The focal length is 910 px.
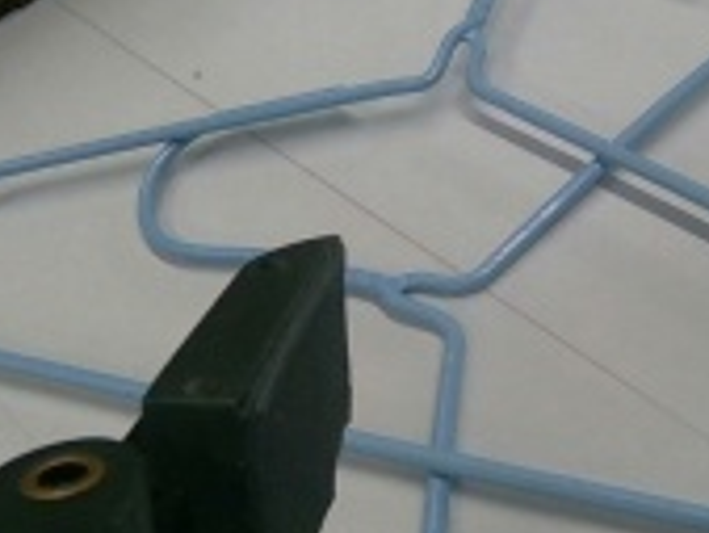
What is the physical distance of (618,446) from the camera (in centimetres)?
17.4

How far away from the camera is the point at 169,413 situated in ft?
0.236

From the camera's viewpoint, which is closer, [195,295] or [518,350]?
[518,350]

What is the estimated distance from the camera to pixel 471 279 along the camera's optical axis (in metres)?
0.206

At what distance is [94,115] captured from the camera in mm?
286

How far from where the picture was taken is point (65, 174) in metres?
0.273

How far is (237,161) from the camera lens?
0.257 metres

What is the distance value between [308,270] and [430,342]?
0.361 ft

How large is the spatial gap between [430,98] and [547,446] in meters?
0.111

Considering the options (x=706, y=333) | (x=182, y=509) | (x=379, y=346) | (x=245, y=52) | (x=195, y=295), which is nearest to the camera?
(x=182, y=509)

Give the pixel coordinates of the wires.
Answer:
(312, 111)

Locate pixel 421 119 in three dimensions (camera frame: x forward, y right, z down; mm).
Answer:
(247, 19, -40)

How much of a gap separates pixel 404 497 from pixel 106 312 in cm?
9.5

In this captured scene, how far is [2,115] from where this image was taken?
29.8 cm

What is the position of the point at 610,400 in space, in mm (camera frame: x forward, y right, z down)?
(180, 52, 27)

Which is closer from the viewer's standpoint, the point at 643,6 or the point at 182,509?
the point at 182,509

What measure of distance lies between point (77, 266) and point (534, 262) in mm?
119

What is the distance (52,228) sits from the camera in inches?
10.25
